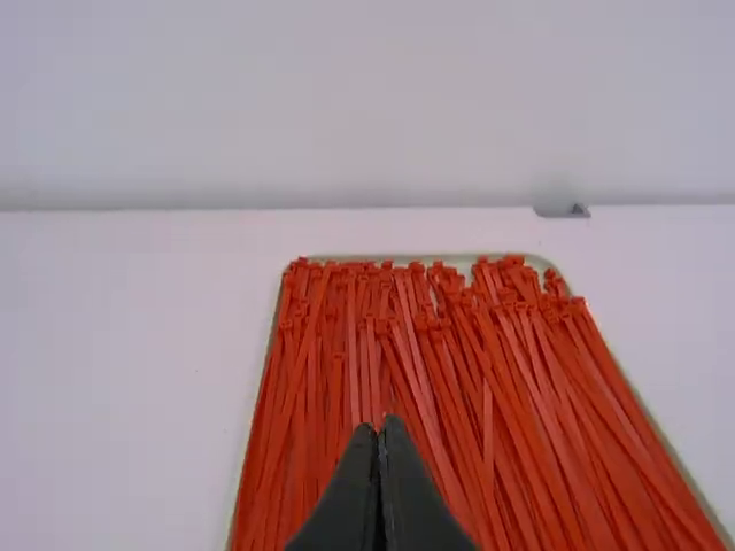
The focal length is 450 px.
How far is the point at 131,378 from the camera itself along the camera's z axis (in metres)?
0.325

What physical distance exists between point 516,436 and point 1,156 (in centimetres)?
62.7

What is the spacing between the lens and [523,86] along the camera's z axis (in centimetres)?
50.1

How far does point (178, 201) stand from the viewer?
560 mm

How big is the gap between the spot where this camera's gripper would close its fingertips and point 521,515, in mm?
189

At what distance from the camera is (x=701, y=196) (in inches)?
23.22

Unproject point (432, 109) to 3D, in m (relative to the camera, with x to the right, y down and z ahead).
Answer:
(0.063, -0.195, 0.512)

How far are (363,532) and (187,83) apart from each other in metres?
0.534

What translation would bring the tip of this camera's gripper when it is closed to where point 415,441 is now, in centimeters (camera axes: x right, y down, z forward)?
(2.3, 6.6, 18.4)

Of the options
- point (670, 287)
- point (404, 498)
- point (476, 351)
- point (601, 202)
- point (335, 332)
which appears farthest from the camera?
point (601, 202)

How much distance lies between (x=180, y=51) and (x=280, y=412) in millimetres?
397

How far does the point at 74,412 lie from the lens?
0.299 m

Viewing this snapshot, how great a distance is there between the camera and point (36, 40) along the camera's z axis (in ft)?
1.492

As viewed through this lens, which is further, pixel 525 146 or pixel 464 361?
pixel 525 146

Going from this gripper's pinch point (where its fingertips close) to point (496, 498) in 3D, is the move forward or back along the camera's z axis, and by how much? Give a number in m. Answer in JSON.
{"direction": "forward", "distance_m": 0.156}

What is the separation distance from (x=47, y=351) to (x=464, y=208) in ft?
1.461

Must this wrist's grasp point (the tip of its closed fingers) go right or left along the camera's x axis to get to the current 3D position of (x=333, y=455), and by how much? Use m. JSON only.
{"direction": "left", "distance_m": 0.027}

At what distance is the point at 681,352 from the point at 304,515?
0.313m

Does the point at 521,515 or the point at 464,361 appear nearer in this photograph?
the point at 521,515

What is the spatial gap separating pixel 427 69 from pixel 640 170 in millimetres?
303

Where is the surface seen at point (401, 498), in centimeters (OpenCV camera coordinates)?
(0.3, 3.0, 6.2)

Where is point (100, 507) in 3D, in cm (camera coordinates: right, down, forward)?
(-15.5, 12.8, 24.8)

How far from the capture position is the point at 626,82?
50.3 cm

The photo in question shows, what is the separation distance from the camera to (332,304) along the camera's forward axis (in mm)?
385

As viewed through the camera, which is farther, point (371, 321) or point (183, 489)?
point (371, 321)

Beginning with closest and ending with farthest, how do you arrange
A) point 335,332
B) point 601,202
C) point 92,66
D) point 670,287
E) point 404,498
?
point 404,498
point 335,332
point 670,287
point 92,66
point 601,202

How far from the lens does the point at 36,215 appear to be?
526 millimetres
